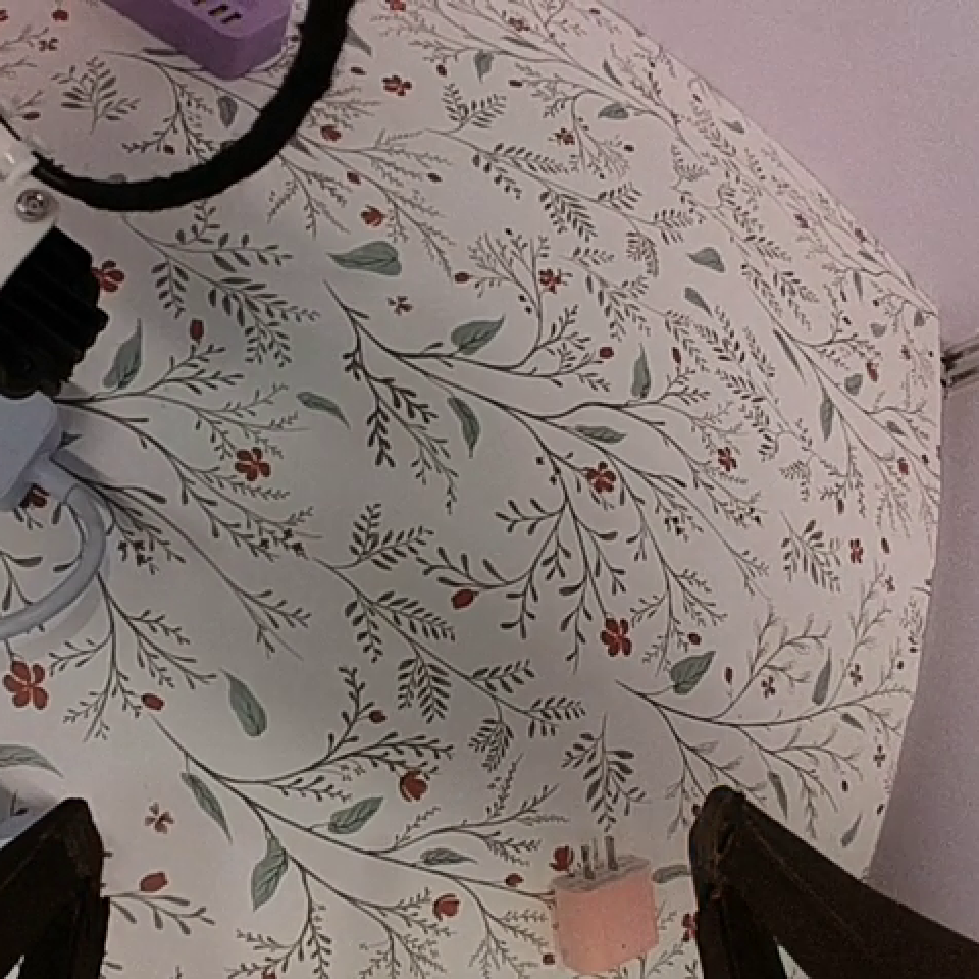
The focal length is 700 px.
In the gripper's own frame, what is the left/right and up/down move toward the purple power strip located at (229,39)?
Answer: left 8cm, up 17cm
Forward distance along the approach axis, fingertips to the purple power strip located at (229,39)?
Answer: roughly 29cm
